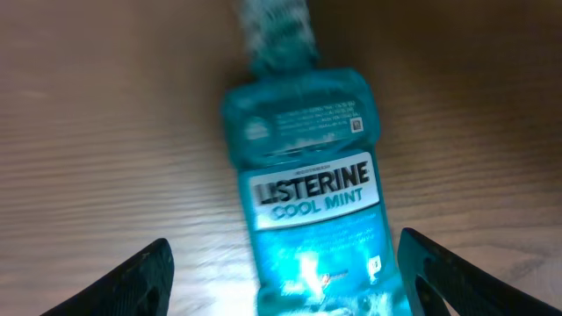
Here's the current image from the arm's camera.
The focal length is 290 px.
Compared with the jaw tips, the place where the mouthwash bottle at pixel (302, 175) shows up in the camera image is higher.
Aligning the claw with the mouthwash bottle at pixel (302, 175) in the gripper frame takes 1.1 cm right and 1.0 cm up.
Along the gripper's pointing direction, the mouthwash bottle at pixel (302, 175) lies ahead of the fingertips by 4.2 cm.
